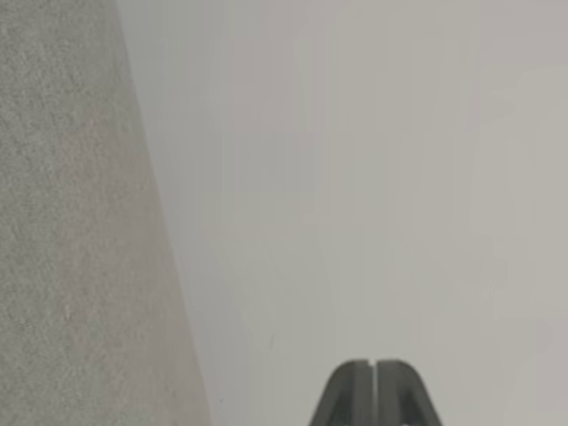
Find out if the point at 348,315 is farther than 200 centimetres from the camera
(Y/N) N
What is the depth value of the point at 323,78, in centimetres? 54.8 centimetres
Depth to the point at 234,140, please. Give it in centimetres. 59.0 centimetres
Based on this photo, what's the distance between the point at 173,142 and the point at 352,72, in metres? 0.161 metres
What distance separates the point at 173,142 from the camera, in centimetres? 60.3 centimetres
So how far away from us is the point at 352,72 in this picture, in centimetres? 54.0 centimetres
